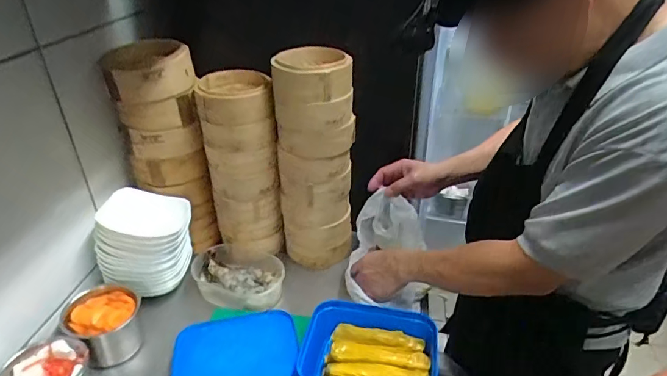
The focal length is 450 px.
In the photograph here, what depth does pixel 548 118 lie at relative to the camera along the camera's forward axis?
2.224 feet

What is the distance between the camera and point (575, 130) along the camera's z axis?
0.600 m

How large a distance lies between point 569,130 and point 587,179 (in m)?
0.101

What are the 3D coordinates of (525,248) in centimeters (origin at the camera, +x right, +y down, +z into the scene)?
(26.4, 8.3, 61.3)

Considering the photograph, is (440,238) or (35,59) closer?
(35,59)

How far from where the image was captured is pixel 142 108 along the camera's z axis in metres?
0.827

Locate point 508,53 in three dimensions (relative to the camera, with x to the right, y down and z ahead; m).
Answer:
(0.331, -0.254, 0.844)

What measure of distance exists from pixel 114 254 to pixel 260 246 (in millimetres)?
288

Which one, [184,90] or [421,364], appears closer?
[421,364]

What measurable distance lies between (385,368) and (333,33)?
1.828 feet

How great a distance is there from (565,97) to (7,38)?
32.95 inches

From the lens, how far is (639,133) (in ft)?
1.631

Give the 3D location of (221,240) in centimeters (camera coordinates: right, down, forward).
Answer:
(-25.5, 11.8, 101.1)

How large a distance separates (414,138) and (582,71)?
0.823 metres

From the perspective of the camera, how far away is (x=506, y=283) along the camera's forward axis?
0.651 m

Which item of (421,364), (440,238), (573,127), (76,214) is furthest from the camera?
(440,238)

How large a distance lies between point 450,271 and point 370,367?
19.0 centimetres

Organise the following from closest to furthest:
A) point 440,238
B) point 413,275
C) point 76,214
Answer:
point 413,275, point 76,214, point 440,238

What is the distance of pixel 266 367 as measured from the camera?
0.731 metres

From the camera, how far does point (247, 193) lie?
92.4 cm

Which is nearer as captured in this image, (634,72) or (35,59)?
(634,72)

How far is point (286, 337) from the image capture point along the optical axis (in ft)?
2.577

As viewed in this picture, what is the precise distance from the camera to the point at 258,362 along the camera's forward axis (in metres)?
0.738
